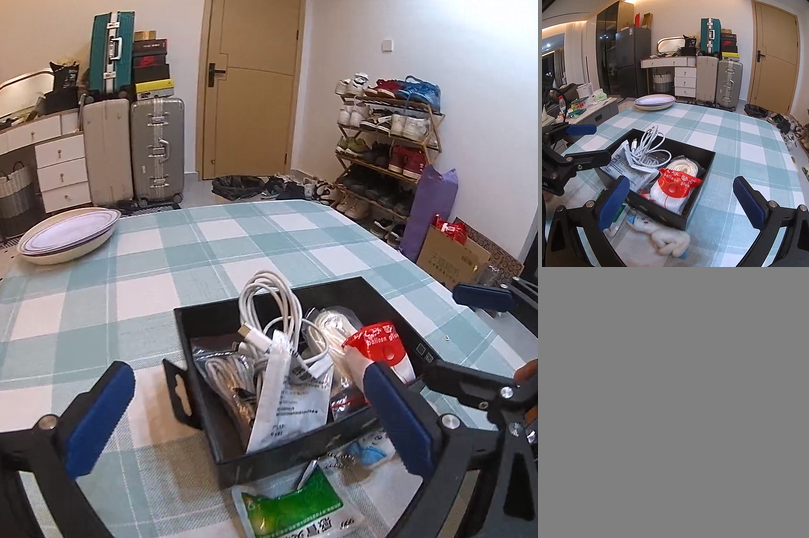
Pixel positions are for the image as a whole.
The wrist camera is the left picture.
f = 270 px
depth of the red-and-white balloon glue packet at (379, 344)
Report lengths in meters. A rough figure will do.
0.19 m.
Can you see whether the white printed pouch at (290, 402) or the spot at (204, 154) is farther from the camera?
The spot at (204, 154).
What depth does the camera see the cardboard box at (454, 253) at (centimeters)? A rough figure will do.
104 cm.
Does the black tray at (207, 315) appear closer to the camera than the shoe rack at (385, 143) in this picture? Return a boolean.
True
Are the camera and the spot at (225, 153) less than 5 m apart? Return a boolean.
True
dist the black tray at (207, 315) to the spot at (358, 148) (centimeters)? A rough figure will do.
171 cm.
